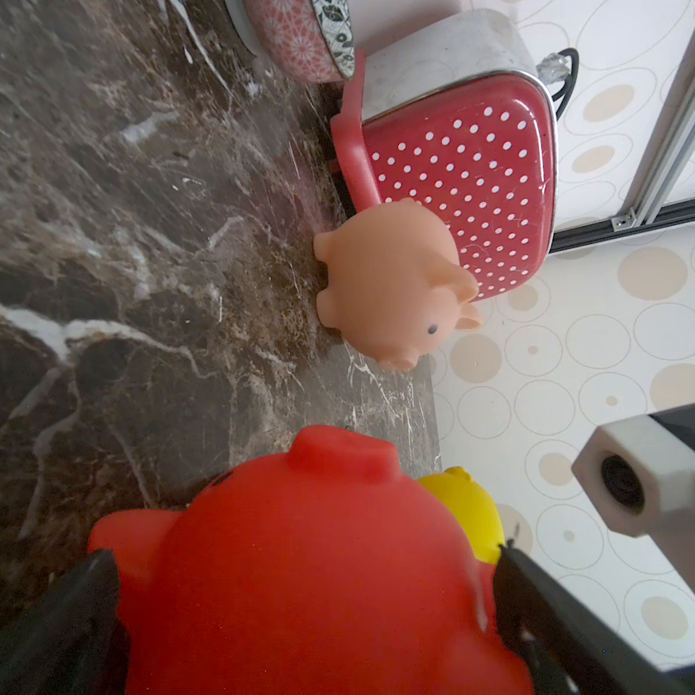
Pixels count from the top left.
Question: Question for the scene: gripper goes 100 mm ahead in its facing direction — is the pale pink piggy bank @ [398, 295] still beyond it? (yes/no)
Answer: yes

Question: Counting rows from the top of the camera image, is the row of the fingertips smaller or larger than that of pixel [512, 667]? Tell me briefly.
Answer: The row number is smaller for the fingertips.

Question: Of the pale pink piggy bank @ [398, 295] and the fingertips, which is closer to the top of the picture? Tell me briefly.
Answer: The pale pink piggy bank @ [398, 295] is nearer the top of the picture than the fingertips.

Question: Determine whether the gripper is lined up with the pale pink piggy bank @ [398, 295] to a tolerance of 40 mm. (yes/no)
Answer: no

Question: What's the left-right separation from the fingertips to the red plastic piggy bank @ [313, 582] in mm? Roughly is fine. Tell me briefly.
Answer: About 2 mm right, I think.

